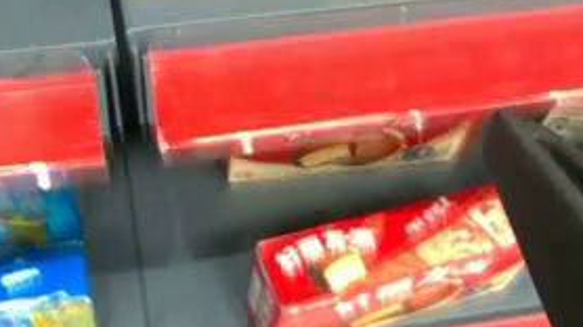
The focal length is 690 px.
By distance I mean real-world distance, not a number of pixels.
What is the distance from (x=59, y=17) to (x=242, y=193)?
41.0cm

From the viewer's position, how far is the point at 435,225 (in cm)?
52.6

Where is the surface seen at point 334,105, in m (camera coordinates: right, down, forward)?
(0.014, -0.021, 0.254)

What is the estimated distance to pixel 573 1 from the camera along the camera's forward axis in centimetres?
26.6

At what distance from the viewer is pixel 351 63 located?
248 millimetres

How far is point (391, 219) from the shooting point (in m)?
0.523

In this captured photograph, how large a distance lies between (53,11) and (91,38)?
0.019 m

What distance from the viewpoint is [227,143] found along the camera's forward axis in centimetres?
24.6

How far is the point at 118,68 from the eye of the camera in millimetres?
236

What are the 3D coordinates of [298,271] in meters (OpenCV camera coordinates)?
(0.003, 0.076, 0.491)

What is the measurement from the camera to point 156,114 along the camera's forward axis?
0.765ft

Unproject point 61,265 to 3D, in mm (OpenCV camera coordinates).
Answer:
(-154, 69, 447)

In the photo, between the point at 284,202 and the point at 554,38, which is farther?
the point at 284,202

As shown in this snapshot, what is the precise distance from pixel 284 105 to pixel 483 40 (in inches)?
2.96

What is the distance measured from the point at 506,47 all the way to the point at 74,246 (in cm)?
31.4

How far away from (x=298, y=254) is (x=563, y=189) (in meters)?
0.395

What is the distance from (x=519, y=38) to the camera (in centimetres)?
26.3

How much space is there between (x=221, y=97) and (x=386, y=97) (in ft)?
0.202

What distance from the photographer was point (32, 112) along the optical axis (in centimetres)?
22.6

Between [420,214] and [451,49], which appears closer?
[451,49]
